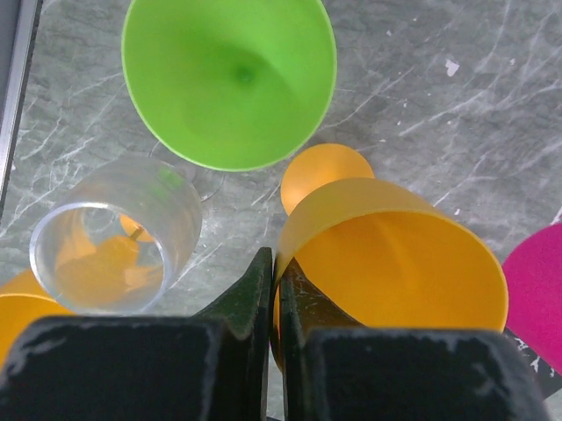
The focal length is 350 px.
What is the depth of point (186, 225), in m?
0.174
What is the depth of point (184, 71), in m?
0.173
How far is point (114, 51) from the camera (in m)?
0.276
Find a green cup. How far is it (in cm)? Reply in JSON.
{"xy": [250, 94], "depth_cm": 22.6}
